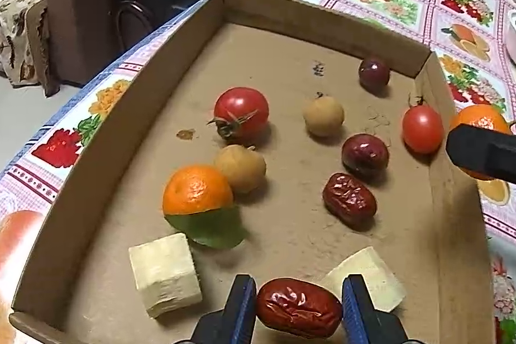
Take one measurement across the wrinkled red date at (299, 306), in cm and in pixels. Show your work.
True size ≈ 2.0 cm
Edges: (293, 335), (306, 281)
Size in the image = sqrt((306 - 293)^2 + (335 - 281)^2) = 56 px
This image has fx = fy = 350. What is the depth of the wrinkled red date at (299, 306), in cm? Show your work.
Distance = focal length * true size / size in the image = 350 * 2.0 / 56 = 12.5 cm
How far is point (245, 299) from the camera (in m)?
0.103
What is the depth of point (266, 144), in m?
0.212
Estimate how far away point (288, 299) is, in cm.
11.5
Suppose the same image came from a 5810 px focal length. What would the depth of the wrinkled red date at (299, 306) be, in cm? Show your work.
Distance = focal length * true size / size in the image = 5810 * 2.0 / 56 = 207.5 cm
